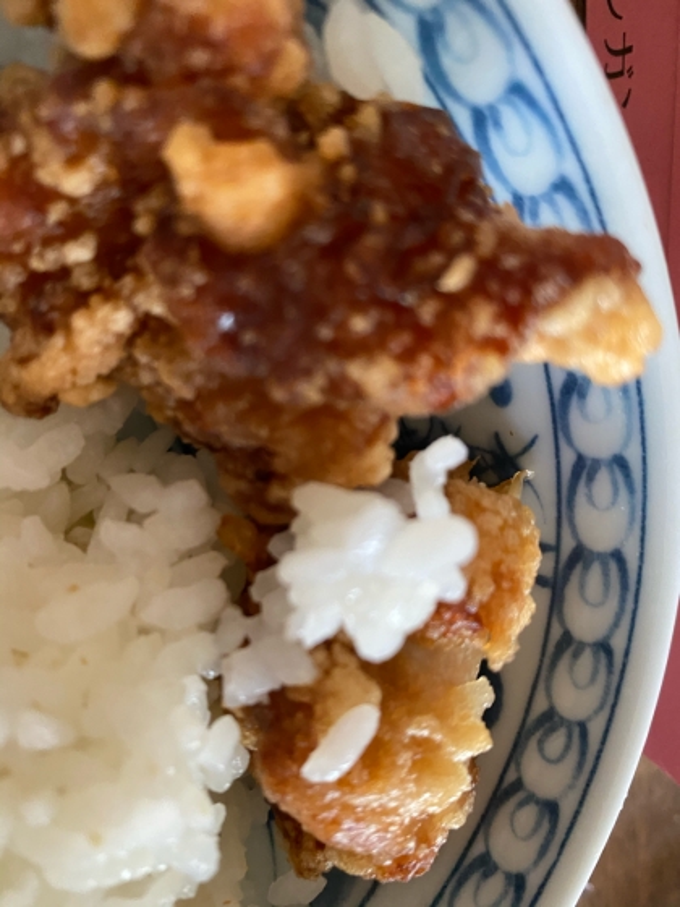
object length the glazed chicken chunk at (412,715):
35 millimetres
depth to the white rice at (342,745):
97 millimetres
